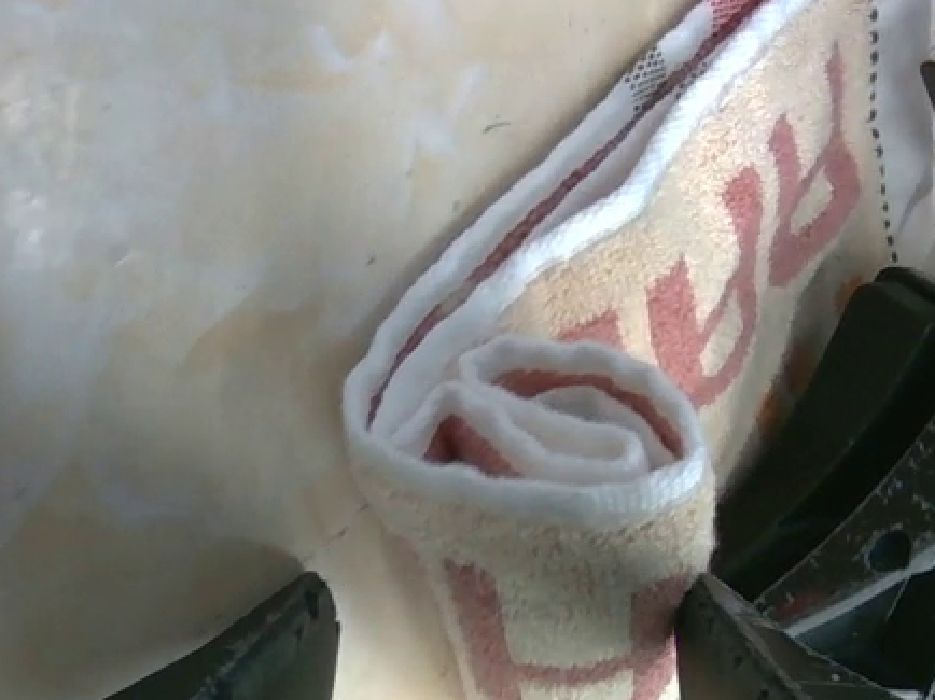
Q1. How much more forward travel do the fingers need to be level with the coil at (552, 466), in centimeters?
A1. Approx. 0.5 cm.

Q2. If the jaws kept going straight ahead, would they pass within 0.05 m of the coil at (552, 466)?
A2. Yes.

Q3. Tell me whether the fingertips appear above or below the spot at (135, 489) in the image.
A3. Below.

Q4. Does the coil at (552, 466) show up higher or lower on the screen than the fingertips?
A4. Higher.

